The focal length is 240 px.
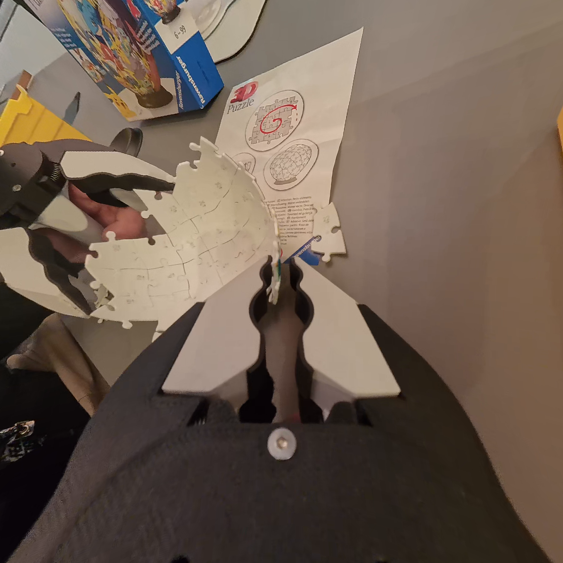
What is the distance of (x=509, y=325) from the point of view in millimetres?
111

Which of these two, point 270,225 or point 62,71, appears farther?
point 62,71

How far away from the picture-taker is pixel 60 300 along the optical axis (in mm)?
149

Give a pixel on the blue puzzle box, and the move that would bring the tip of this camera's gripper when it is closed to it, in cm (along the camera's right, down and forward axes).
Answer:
(146, 61), offset (-14.7, -22.5, 10.4)

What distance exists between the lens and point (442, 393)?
0.064 metres

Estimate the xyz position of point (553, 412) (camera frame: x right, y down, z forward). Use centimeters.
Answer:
(11.2, 5.4, 9.8)

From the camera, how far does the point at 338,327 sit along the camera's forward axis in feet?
0.277

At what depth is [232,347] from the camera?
76 millimetres

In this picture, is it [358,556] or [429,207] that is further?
[429,207]

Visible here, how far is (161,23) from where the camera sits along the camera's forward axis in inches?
8.76

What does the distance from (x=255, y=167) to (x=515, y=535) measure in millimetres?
245

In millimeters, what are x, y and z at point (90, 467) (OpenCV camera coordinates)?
(-40, 39, 49)

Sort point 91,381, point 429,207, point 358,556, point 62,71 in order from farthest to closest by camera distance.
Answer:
point 62,71
point 91,381
point 429,207
point 358,556

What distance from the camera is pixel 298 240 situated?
0.181 meters

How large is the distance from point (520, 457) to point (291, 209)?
0.608ft

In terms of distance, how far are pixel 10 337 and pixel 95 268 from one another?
0.991 feet

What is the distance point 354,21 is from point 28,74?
2.019 meters

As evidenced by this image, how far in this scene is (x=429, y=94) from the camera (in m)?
0.157
